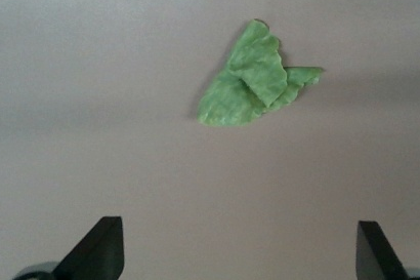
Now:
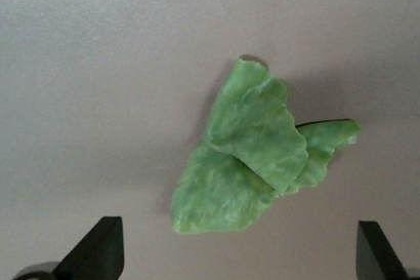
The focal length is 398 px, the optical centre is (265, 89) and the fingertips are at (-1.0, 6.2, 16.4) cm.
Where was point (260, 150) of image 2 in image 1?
[258, 77]
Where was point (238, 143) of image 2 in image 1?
[245, 70]
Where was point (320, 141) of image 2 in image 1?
[295, 77]
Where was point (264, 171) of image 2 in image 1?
[259, 90]
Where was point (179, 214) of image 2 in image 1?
[203, 112]
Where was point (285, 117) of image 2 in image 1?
[276, 58]
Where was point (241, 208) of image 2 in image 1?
[241, 112]
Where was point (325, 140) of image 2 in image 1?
[298, 77]
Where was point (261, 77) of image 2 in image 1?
[264, 33]
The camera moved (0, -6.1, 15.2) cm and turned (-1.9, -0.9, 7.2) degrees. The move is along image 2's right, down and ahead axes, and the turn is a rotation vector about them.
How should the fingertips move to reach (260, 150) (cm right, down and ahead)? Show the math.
Match in image 1: (258, 77)
Lens distortion: small
Without the rotation = (258, 77) rotated by (1.9, 0.9, -7.2) degrees = (262, 64)
Parallax in y = 64 - 150 = -86 px
Pixels from centre = 64 - 89 = -25 px
Depth = (focal length × move down - pixels from centre × move ahead) / parallax = (398 × (-6.1) - (-25) × 15.2) / (-86) = (-2427.8 - (-380)) / (-86) = -2047.8 / (-86) = 23.8 cm
Right of the camera = (x - centre x) × depth / focal length = (260 - 265) × 23.8 / 398 = -0.3 cm
Down from the camera = (y - centre y) × depth / focal length = (150 - 89) × 23.8 / 398 = 3.6 cm
Offset = (right, down, depth) - fingertips = (-0.3, 3.6, 23.8) - (-1.0, 6.2, 16.4) = (0.7, -2.6, 7.4) cm
Would the fingertips close on that exact spot? no
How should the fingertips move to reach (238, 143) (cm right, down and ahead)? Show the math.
Match in image 1: (245, 70)
Lens distortion: small
Without the rotation = (245, 70) rotated by (1.9, 0.9, -7.2) degrees = (248, 59)
Parallax in y = 59 - 143 = -84 px
Pixels from centre = 59 - 89 = -30 px
Depth = (focal length × move down - pixels from centre × move ahead) / parallax = (398 × (-6.1) - (-30) × 15.2) / (-84) = (-2427.8 - (-456)) / (-84) = -1971.8 / (-84) = 23.5 cm
Right of the camera = (x - centre x) × depth / focal length = (238 - 265) × 23.5 / 398 = -1.6 cm
Down from the camera = (y - centre y) × depth / focal length = (143 - 89) × 23.5 / 398 = 3.2 cm
Offset = (right, down, depth) - fingertips = (-1.6, 3.2, 23.5) - (-1.0, 6.2, 16.4) = (-0.6, -3.0, 7.1) cm
Would the fingertips close on that exact spot? no
